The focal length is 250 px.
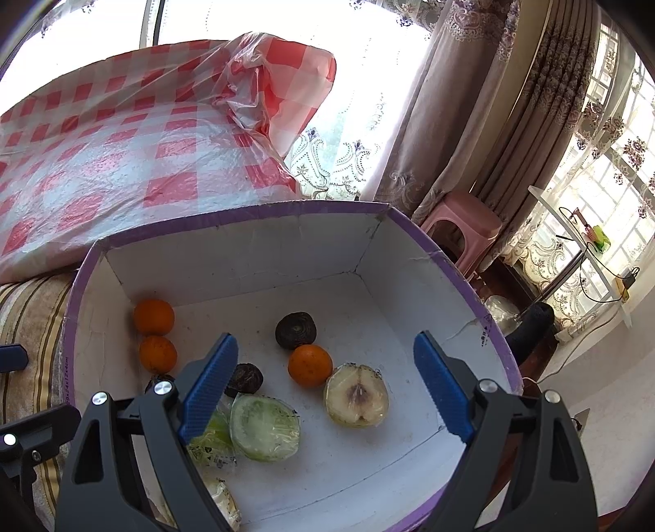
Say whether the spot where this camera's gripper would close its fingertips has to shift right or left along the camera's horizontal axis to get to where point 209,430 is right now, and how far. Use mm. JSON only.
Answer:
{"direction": "left", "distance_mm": 93}

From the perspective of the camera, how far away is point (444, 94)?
0.666 metres

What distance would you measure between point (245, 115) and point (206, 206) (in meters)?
0.204

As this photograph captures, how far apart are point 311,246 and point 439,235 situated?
3.804 feet

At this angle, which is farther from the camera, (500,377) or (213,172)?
(213,172)

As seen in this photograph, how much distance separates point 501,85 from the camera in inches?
26.41

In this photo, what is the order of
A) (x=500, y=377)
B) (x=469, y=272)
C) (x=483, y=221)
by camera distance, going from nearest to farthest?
(x=500, y=377), (x=483, y=221), (x=469, y=272)

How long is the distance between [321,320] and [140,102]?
654mm

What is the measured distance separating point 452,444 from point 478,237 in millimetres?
883

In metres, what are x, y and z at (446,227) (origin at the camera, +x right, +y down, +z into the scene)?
(0.642, -0.222, 1.233)

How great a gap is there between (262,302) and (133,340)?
0.156 metres

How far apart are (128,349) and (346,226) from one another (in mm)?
265

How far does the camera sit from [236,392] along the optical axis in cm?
18.8

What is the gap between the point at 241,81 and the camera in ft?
1.091

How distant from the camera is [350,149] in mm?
1010

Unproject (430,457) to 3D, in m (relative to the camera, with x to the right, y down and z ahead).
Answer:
(0.106, 0.193, 0.188)

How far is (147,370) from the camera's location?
0.186 m

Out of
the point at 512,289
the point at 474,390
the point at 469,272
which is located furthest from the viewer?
the point at 512,289

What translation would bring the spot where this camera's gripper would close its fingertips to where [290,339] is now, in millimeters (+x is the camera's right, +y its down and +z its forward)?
(-36, 32, 110)

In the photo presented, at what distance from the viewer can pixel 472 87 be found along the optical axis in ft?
2.034

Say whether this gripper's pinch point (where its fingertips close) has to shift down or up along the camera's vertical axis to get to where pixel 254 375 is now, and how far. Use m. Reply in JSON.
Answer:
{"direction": "down", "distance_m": 0.055}

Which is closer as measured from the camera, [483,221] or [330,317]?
[330,317]

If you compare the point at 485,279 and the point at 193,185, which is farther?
the point at 485,279

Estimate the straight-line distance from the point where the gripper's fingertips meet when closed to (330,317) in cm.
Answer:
16.3

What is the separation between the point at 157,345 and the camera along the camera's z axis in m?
0.183

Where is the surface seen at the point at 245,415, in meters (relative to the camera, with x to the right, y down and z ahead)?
(-0.064, 0.115, 0.167)

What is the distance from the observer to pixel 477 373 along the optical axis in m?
0.197
